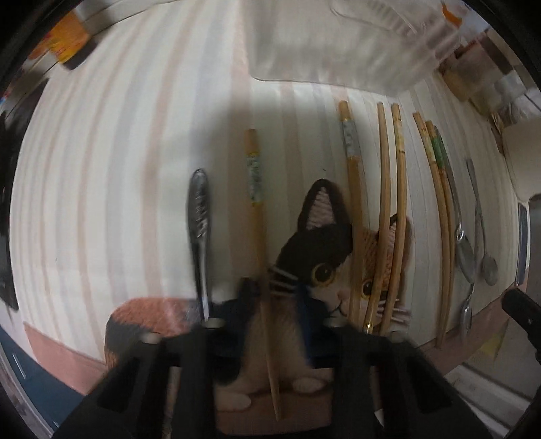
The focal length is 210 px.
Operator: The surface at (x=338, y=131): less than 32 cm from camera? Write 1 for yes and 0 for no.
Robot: 1
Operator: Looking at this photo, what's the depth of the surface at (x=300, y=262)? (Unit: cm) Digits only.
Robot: 13.4
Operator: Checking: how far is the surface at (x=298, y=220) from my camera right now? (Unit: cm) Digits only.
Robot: 13.5
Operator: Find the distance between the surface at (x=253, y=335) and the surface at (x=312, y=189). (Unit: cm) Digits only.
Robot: 10.8
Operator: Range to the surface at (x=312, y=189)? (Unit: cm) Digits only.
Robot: 13.6
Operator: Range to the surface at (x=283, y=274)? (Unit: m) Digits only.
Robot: 0.133
